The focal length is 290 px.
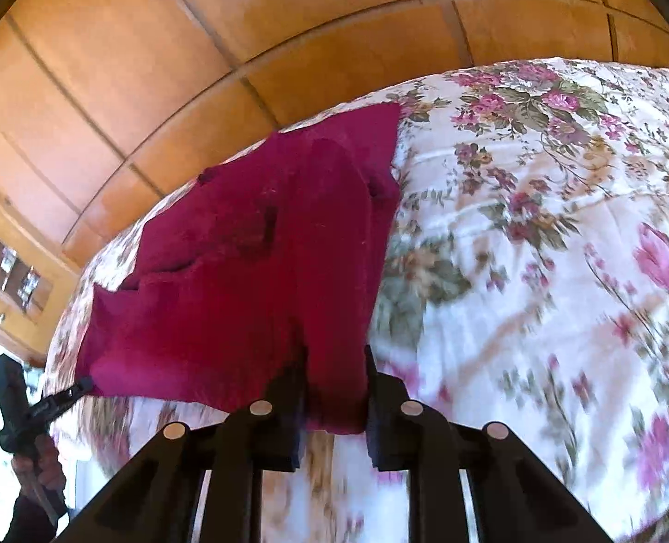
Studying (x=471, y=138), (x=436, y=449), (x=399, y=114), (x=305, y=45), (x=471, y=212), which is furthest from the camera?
(x=305, y=45)

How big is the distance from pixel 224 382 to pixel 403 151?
0.247 metres

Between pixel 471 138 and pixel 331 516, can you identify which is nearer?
pixel 331 516

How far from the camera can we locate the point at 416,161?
0.764ft

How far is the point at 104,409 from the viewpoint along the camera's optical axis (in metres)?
0.253

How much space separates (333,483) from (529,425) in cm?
10.5

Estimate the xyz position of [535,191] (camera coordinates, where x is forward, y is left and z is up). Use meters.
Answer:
(0.163, -0.145, 0.060)

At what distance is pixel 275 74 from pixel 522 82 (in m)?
0.387

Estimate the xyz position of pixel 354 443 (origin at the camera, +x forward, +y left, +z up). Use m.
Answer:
(0.130, -0.011, -0.090)

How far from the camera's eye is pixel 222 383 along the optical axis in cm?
17.1

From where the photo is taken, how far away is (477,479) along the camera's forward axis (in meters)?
0.055

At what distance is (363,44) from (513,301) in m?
0.439

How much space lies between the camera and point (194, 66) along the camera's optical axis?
368mm

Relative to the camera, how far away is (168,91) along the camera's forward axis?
401mm

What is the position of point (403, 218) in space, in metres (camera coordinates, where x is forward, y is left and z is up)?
(0.200, -0.050, 0.039)

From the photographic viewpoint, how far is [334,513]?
11.1cm

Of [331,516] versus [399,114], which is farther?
[399,114]

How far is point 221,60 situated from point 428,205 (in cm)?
45.0

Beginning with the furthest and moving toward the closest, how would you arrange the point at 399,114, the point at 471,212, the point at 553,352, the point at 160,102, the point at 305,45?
the point at 160,102 → the point at 305,45 → the point at 399,114 → the point at 471,212 → the point at 553,352

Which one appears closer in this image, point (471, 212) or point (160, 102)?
point (471, 212)

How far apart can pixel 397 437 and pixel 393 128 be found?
26.9cm

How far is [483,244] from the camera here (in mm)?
160

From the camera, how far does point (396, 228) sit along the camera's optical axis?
198 mm
